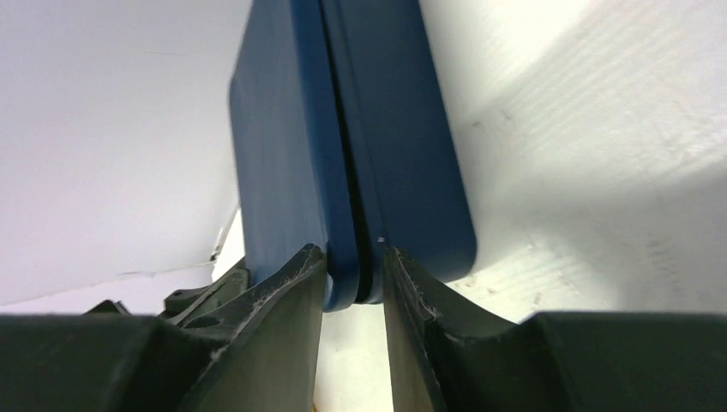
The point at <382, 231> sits 15 cm from the camera.
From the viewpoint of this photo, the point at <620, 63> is 12 cm away.
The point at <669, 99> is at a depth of 11 cm.
